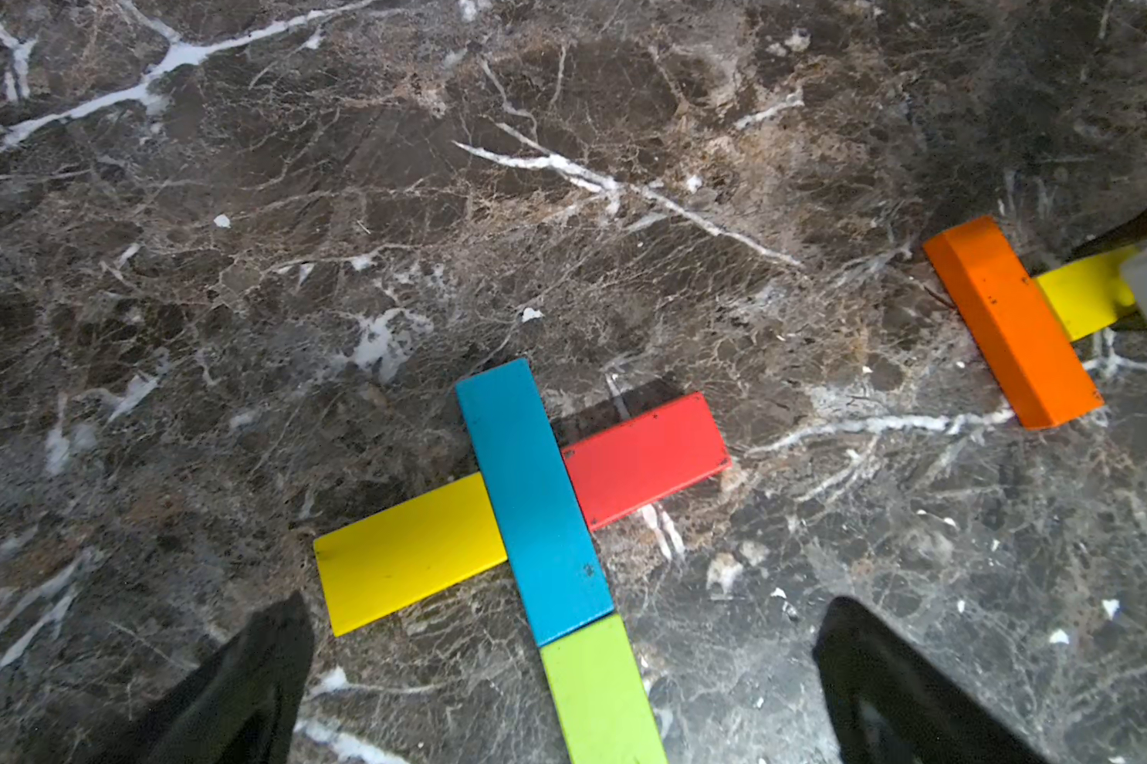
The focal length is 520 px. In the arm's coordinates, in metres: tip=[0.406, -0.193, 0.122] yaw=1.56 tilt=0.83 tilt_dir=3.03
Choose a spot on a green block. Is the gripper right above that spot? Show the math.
Green block: pixel (608, 712)
Where the gripper would land: (528, 579)
Offset right in the picture ≈ 0.026 m
Offset up in the picture ≈ -0.038 m
Picture right, in the arm's axes = (cos(yaw), sin(yaw)) = (cos(1.56), sin(1.56)) = (0.011, 1.000)
Picture up, in the arm's axes = (-sin(yaw), cos(yaw)) = (-1.000, 0.011)
Move = offset right × picture right + offset up × picture up = 0.026 × (0.011, 1.000) + (-0.038) × (-1.000, 0.011) = (0.038, 0.026) m
Target = tip + move = (0.406, -0.193) + (0.038, 0.026) = (0.444, -0.167) m
Length of the move = √(0.038² + 0.026²) = 0.046 m
Lined up (within 0.02 m)? 0.046 ≥ 0.02, so no
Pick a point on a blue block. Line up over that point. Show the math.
Blue block: pixel (532, 495)
Where the gripper would land: (528, 579)
Offset right in the picture ≈ 0.001 m
Offset up in the picture ≈ 0.026 m
Picture right, in the arm's axes = (cos(yaw), sin(yaw)) = (cos(1.56), sin(1.56)) = (0.011, 1.000)
Picture up, in the arm's axes = (-sin(yaw), cos(yaw)) = (-1.000, 0.011)
Move = offset right × picture right + offset up × picture up = 0.001 × (0.011, 1.000) + 0.026 × (-1.000, 0.011) = (-0.026, 0.001) m
Target = tip + move = (0.406, -0.193) + (-0.026, 0.001) = (0.380, -0.192) m
Length of the move = √((-0.026)² + 0.001²) = 0.026 m
Lined up before the move (within 0.02 m)? 0.026 ≥ 0.02, so no
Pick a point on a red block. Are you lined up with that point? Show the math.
Red block: pixel (642, 461)
Where the gripper would land: (528, 579)
Offset right in the picture ≈ 0.042 m
Offset up in the picture ≈ 0.037 m
Picture right, in the arm's axes = (cos(yaw), sin(yaw)) = (cos(1.56), sin(1.56)) = (0.011, 1.000)
Picture up, in the arm's axes = (-sin(yaw), cos(yaw)) = (-1.000, 0.011)
Move = offset right × picture right + offset up × picture up = 0.042 × (0.011, 1.000) + 0.037 × (-1.000, 0.011) = (-0.037, 0.042) m
Target = tip + move = (0.406, -0.193) + (-0.037, 0.042) = (0.369, -0.151) m
Length of the move = √((-0.037)² + 0.042²) = 0.056 m
Lined up (within 0.02 m)? 0.056 ≥ 0.02, so no
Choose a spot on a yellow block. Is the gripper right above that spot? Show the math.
Yellow block: pixel (411, 556)
Where the gripper would land: (528, 579)
Offset right in the picture ≈ -0.040 m
Offset up in the picture ≈ 0.008 m
Picture right, in the arm's axes = (cos(yaw), sin(yaw)) = (cos(1.56), sin(1.56)) = (0.011, 1.000)
Picture up, in the arm's axes = (-sin(yaw), cos(yaw)) = (-1.000, 0.011)
Move = offset right × picture right + offset up × picture up = -0.040 × (0.011, 1.000) + 0.008 × (-1.000, 0.011) = (-0.008, -0.040) m
Target = tip + move = (0.406, -0.193) + (-0.008, -0.040) = (0.398, -0.233) m
Length of the move = √((-0.008)² + (-0.040)²) = 0.041 m
Lined up (within 0.02 m)? 0.041 ≥ 0.02, so no
